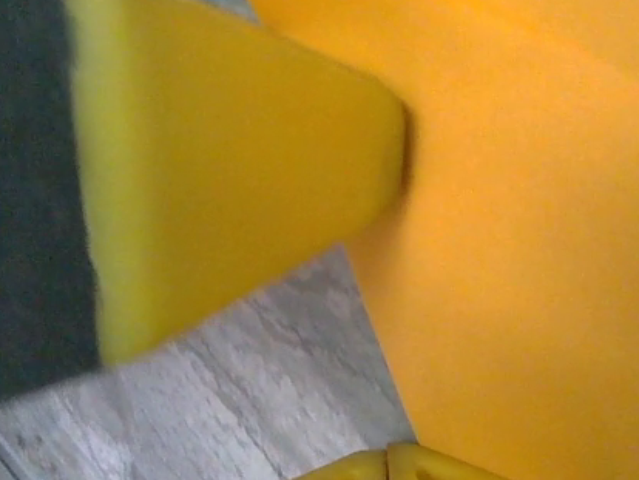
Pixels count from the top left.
Query: Find the difference in distance from the camera, the spot at pixel column 0, row 437 versus the spot at pixel column 595, row 161. Report lengths in inches.
Result: approx. 7.7 inches
Query: Estimate depth: the spot at pixel column 295, row 414. Report lengths in inches.
Result: approx. 4.3 inches
Query: Along the viewing direction, how far away is the spot at pixel column 59, row 476 in inches?
Result: approx. 8.5 inches
Query: Can you tell how far the spot at pixel column 426, row 425 is from the camera in inches?
Result: approx. 3.4 inches
Query: distance from the spot at pixel column 59, row 476 to the spot at pixel column 295, row 414 in inches?
Result: approx. 5.7 inches
Query: The spot at pixel column 255, row 332 or the spot at pixel column 389, row 290: which one is nearer the camera?
Result: the spot at pixel column 389, row 290
